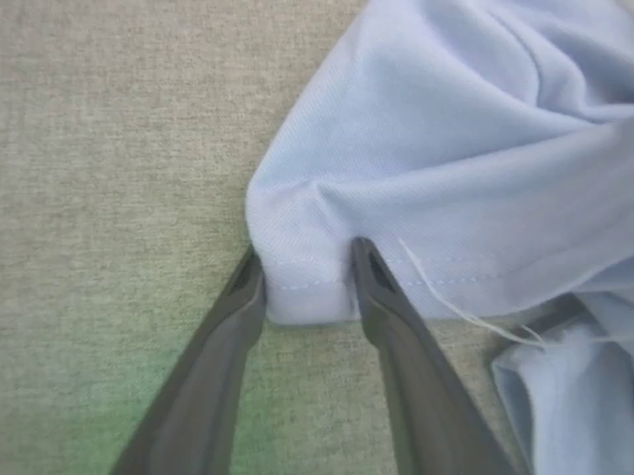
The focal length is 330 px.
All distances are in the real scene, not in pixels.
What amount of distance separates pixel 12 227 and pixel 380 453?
0.399ft

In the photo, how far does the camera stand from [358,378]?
9.5 cm

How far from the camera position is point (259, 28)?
0.104 meters

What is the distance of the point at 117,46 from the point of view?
3.71 inches

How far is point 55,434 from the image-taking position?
0.261 feet

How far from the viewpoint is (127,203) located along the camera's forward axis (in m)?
0.089

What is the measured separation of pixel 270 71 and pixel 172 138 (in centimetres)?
3.8

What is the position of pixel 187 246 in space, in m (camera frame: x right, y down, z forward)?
(-0.037, 0.002, 0.090)

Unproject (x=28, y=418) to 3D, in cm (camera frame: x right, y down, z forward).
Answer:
(-7.5, 4.8, 7.9)

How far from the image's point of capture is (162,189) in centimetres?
9.1

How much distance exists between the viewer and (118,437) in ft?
0.268

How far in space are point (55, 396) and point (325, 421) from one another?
0.239 feet

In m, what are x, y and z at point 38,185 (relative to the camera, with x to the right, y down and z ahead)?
(-0.079, -0.015, 0.085)

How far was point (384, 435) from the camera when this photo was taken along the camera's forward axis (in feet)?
0.313

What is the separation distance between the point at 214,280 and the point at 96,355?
3.7cm

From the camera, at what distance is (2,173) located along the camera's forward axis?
8.3 centimetres

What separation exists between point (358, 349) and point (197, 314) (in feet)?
0.156

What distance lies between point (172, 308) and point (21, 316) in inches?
1.56
